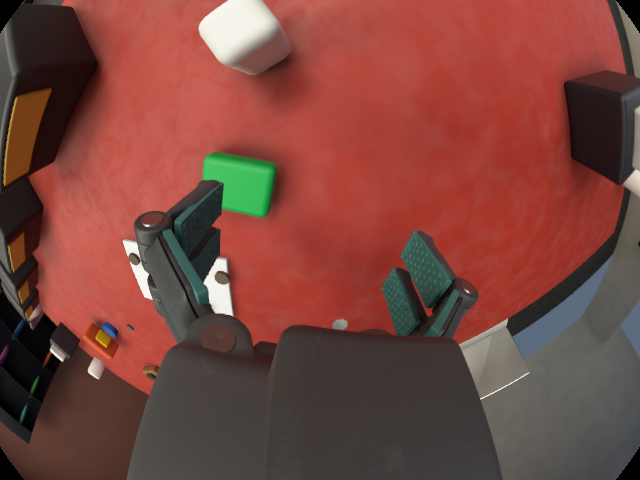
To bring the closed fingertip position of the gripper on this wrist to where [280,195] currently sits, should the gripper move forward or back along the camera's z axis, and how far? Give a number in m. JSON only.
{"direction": "forward", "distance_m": 0.123}

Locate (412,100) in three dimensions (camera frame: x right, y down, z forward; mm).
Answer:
(98, -147, 198)

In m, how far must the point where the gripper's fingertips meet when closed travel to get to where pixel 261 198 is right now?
0.117

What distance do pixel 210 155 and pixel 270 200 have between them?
0.081m

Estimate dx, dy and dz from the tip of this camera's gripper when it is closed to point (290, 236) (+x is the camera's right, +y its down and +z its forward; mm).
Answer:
(-33, -6, 155)

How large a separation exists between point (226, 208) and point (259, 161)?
0.205ft

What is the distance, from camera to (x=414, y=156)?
9.18 inches

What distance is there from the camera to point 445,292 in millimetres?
99

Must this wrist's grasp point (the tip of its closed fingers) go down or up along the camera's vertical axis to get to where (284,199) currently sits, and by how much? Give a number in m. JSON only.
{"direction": "up", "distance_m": 0.048}

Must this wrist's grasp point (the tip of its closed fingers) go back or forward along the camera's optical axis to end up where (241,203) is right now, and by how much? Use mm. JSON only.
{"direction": "forward", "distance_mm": 95}

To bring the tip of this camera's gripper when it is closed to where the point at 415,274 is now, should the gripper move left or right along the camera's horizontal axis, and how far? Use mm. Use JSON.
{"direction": "right", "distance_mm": 58}

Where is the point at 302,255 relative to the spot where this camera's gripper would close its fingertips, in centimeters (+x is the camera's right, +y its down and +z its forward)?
(-1.9, 1.9, 17.2)

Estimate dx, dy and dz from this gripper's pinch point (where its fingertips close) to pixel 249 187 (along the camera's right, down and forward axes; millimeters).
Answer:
(-67, -55, 86)

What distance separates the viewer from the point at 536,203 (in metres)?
0.259

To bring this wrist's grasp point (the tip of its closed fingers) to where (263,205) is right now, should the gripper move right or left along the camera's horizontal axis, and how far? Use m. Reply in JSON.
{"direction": "left", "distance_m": 0.055}

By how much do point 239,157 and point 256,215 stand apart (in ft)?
0.214

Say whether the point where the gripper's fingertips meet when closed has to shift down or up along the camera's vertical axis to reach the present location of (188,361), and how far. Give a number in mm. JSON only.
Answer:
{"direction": "down", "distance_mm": 23}

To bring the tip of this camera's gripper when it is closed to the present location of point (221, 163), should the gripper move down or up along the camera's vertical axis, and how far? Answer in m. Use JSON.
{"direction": "up", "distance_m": 0.078}

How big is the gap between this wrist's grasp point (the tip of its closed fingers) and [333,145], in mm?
138

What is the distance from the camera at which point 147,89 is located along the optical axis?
17.4 cm
